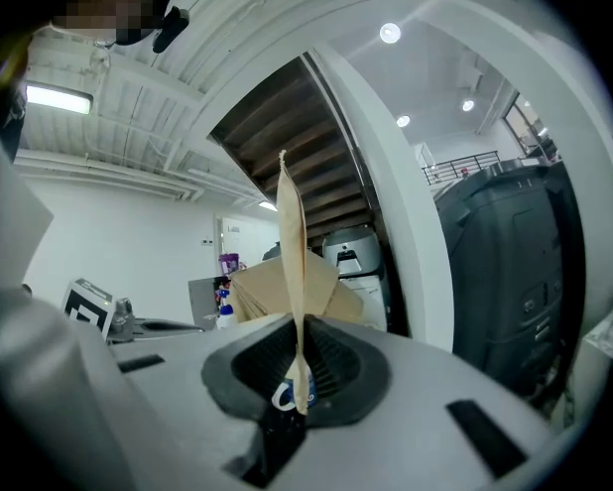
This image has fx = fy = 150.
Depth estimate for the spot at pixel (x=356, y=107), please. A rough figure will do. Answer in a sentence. Seen from the camera, the spot at pixel (x=356, y=107) lies at a depth of 55 cm.
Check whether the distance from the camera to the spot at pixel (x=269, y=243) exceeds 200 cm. Yes.
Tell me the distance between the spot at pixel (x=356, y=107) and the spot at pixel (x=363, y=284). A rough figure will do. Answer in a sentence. The 3D distance between the spot at pixel (x=356, y=107) and the spot at pixel (x=363, y=284) comes to 96 cm.
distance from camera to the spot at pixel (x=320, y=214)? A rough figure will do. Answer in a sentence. The spot at pixel (x=320, y=214) is at a depth of 224 cm.
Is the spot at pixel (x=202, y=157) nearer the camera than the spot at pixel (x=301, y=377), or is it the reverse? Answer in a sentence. Weighing the spot at pixel (x=202, y=157) against the spot at pixel (x=301, y=377) for camera distance, the nearer is the spot at pixel (x=301, y=377).
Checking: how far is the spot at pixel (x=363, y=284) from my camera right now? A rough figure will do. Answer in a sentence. Along the camera's viewing axis, the spot at pixel (x=363, y=284) is 86 cm out.
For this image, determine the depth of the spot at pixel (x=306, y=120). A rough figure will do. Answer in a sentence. From the look of it, the spot at pixel (x=306, y=120) is 123 cm from the camera.
